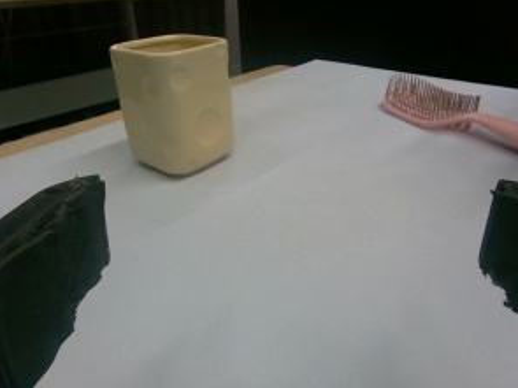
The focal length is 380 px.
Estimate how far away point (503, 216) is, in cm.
8.2
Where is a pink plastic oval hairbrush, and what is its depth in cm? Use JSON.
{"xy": [432, 107], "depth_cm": 45.5}
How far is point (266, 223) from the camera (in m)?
0.281
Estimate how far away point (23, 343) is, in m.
0.063
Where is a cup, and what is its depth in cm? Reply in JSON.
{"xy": [174, 88], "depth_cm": 30.0}
